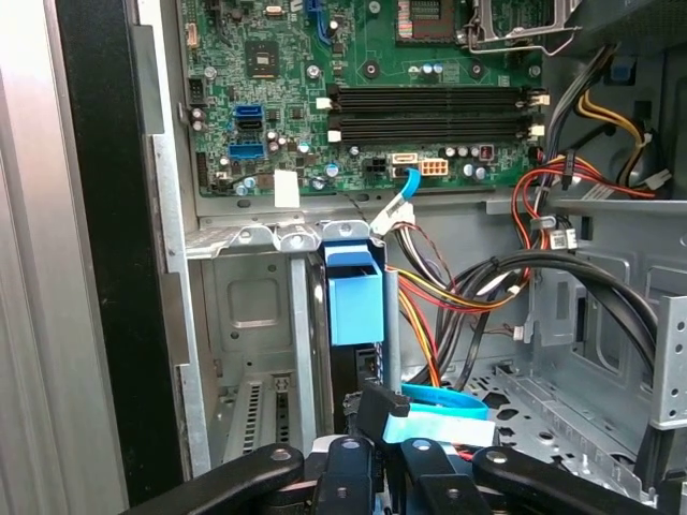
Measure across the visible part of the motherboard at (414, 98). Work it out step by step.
Actual span ≈ 23.6 cm
Edge pixels: (188, 98), (541, 98)
Span in pixels = 541 - 188 = 353 px
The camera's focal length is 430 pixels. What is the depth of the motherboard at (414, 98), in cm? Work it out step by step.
Distance = focal length × actual span / span in pixels = 430 × 23.6 / 353 = 28.7 cm
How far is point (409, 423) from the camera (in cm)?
13.1
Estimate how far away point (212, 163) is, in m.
0.28
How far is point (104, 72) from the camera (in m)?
0.12
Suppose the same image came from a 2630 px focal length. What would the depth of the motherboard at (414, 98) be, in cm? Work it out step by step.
Distance = focal length × actual span / span in pixels = 2630 × 23.6 / 353 = 175.8 cm
